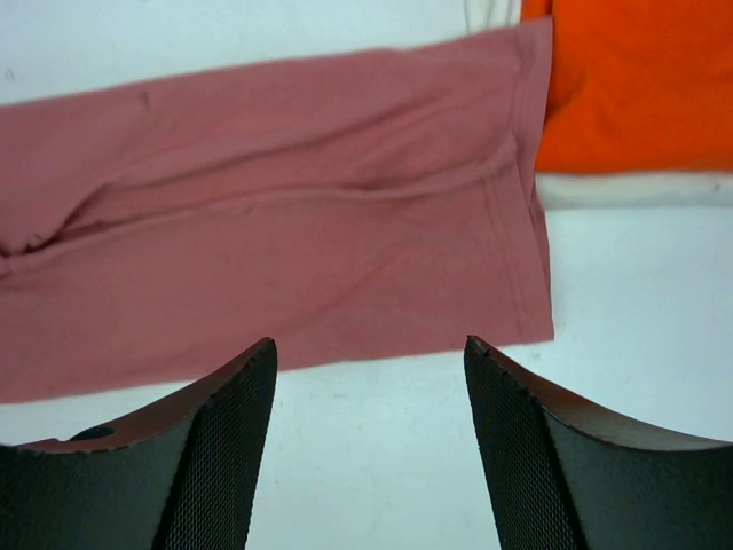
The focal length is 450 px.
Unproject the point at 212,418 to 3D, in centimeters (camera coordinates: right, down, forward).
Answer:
(-3.3, 2.7, 9.0)

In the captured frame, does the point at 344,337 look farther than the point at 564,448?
Yes

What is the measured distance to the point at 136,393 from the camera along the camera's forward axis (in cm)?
36.7

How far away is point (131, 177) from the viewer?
12.59 inches

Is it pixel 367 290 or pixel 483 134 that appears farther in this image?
pixel 367 290

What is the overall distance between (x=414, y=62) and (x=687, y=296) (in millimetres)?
251

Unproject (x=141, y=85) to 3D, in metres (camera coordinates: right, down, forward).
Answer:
(-0.170, -0.143, 0.323)

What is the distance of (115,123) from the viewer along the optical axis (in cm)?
32.4

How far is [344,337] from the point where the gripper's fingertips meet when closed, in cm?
19.6

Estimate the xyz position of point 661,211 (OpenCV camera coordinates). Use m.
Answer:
(0.199, -0.049, 0.311)

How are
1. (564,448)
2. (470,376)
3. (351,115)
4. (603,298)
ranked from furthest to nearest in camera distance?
(603,298) → (351,115) → (470,376) → (564,448)

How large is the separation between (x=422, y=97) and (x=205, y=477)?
0.260 m

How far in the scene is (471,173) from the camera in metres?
0.282

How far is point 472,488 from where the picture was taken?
355mm

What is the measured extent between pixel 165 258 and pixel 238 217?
6.9 cm

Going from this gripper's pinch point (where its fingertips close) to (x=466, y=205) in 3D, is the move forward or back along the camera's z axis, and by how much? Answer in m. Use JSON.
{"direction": "forward", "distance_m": 0.146}

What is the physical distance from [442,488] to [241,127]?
0.312 meters

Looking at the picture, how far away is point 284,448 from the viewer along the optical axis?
1.190 feet

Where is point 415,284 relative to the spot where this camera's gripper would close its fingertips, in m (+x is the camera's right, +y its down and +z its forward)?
(0.030, -0.016, 0.182)

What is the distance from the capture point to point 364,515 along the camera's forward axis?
36.6 cm

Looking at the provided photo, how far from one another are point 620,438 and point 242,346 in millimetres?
321

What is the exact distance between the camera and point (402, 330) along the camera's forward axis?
338mm

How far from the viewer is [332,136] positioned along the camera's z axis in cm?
30.2

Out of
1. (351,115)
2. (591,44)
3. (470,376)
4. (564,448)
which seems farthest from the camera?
(351,115)

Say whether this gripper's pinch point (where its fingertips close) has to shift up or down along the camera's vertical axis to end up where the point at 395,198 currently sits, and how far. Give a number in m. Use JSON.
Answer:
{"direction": "up", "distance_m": 0.075}

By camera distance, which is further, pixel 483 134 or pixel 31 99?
pixel 31 99

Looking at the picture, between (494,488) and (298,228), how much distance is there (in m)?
0.251
